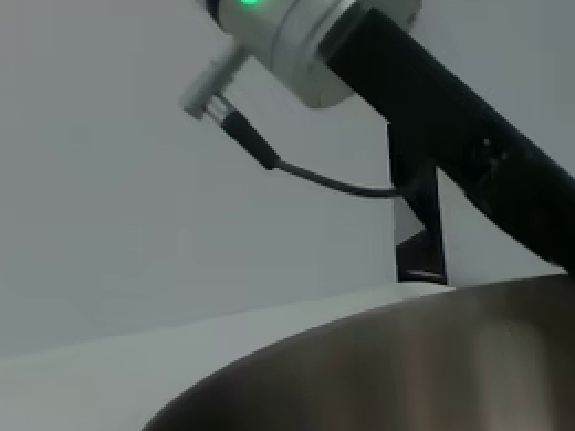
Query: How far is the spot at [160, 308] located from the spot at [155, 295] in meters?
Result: The distance is about 0.010 m.
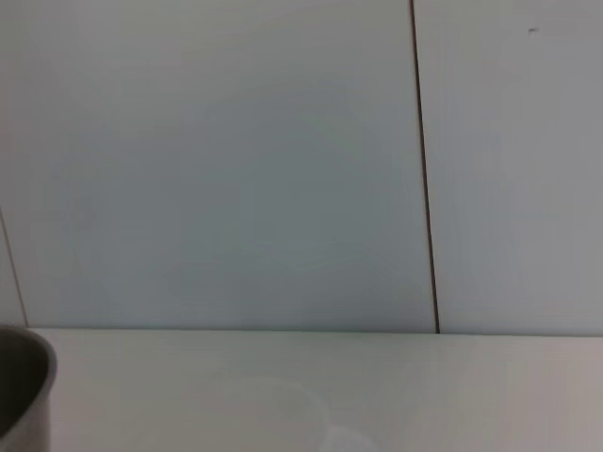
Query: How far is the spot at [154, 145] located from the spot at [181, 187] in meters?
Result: The distance is about 0.041 m.
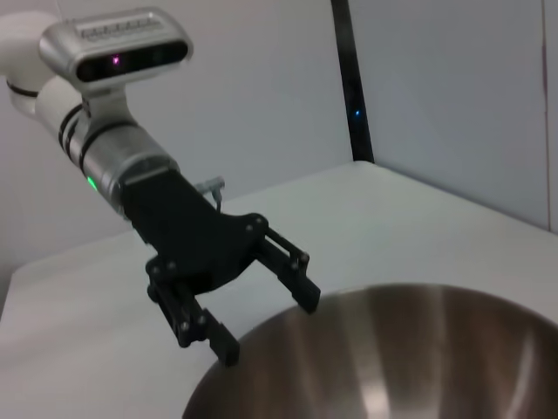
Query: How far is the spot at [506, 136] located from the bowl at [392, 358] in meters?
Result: The distance is about 0.360 m.
